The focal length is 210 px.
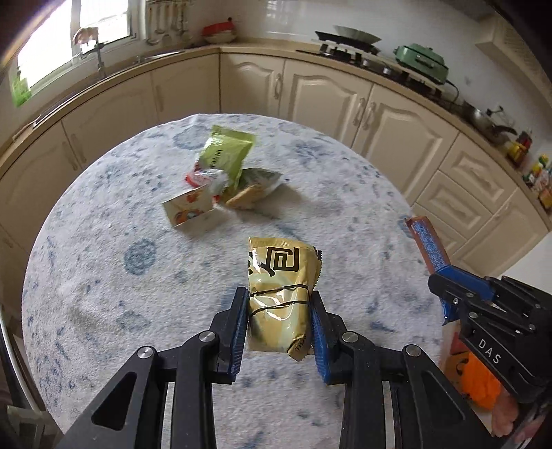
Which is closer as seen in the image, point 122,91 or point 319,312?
point 319,312

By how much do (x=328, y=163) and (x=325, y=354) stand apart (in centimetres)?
27.8

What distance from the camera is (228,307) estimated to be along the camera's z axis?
0.170 m

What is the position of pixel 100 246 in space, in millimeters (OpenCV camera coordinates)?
(-202, 5, 184)

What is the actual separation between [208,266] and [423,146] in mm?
948

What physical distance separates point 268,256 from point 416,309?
0.175m

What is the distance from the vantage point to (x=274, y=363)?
0.149 m

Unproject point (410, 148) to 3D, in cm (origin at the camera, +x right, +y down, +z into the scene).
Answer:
(57.8, -40.5, 72.8)

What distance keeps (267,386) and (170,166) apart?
11.38 inches

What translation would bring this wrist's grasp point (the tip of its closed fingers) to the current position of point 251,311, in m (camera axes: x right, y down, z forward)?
(-0.012, 0.000, -0.027)

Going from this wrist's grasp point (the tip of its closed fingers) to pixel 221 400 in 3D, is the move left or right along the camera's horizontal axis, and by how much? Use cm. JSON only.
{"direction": "left", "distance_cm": 4.2}

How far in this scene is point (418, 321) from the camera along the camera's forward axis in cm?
17.3

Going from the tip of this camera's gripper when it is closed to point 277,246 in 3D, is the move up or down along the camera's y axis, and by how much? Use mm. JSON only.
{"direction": "up", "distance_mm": 32}

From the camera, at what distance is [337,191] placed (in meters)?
0.260

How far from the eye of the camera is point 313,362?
15.1 centimetres

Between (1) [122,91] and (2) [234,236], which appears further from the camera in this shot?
(1) [122,91]

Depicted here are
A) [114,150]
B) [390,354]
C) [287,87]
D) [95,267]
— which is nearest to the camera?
[390,354]

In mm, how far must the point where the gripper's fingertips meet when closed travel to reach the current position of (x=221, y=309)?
63

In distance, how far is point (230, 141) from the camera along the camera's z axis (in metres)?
0.224

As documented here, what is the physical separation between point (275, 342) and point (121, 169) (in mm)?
331

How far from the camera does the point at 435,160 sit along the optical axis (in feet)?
2.249

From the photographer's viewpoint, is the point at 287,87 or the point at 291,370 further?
the point at 287,87

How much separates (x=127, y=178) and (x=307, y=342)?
310 millimetres

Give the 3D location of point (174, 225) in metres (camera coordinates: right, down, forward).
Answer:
(-0.109, -0.018, 0.209)

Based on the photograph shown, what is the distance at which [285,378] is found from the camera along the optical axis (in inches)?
5.61

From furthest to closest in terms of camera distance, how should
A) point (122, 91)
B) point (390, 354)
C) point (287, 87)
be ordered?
point (287, 87) > point (122, 91) > point (390, 354)

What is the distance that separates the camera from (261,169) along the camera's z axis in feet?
0.802
